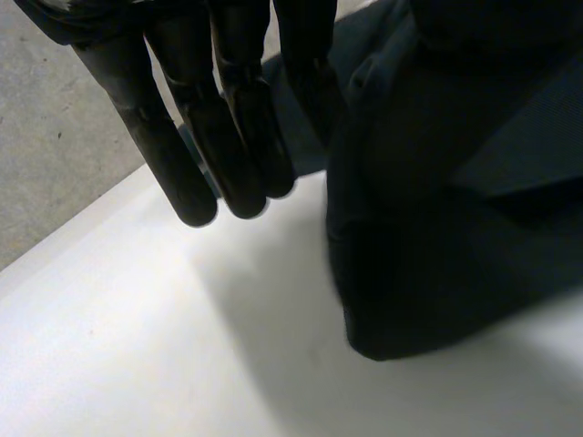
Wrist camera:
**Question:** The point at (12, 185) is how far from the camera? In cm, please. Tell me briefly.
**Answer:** Estimated at 48.8cm.

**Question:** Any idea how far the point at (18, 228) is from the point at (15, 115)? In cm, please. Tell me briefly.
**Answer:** Roughly 15.8cm in a straight line.

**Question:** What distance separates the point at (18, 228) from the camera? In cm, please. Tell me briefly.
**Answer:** That's 50.5cm.

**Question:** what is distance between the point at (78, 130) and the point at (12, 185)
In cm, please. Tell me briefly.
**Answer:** About 11.5cm.

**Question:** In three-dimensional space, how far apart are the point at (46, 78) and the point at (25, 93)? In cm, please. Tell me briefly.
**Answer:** Best guess: 3.2cm.

